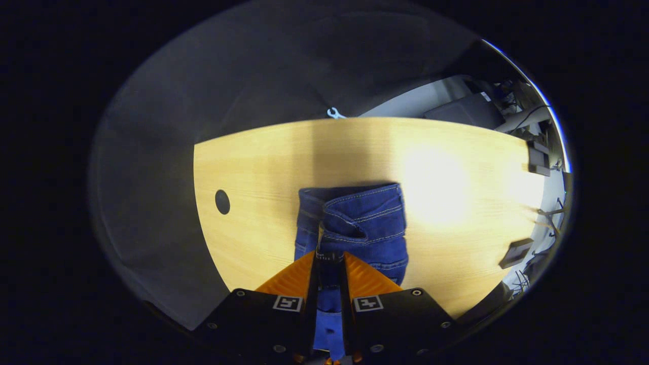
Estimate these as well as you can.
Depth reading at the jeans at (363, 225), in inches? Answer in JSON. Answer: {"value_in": 6.5}
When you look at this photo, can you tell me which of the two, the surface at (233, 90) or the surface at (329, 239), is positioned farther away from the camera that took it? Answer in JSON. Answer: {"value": "surface at (233, 90)"}
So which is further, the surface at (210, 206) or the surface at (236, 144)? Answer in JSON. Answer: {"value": "surface at (210, 206)"}
